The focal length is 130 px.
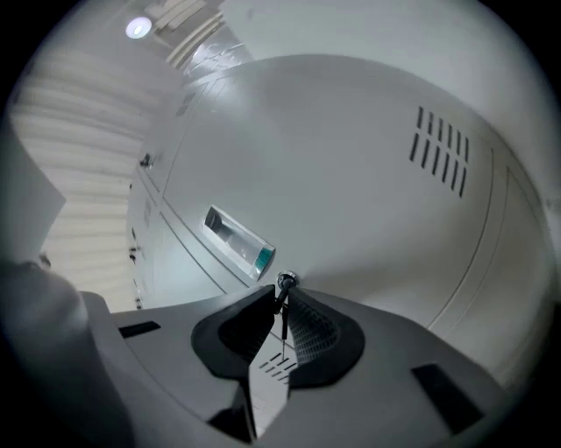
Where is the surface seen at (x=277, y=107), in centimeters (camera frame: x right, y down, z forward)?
(-0.6, -12.2, 11.3)

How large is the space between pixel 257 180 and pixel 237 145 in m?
0.055

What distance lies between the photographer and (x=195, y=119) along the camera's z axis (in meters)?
0.174

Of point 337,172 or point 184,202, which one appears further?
point 184,202

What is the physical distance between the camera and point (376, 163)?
82mm

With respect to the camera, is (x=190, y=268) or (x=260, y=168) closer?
(x=260, y=168)

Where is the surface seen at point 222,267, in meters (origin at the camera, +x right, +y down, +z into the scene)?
(-0.070, 0.051, 0.141)

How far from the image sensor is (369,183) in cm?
8.5

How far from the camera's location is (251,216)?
12.4 cm

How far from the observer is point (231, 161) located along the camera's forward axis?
134 millimetres

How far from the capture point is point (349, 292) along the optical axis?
9.0 cm

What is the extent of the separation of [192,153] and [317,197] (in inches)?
7.89

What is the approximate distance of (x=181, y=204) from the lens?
176 mm

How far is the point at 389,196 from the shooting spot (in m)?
0.079

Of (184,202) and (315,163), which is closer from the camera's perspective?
(315,163)

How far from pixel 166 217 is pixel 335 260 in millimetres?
275

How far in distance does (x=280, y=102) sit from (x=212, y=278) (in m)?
0.218

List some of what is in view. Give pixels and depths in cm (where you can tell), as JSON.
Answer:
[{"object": "thin black key", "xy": [284, 323]}, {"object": "round lock", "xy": [286, 281], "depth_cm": 10.9}]
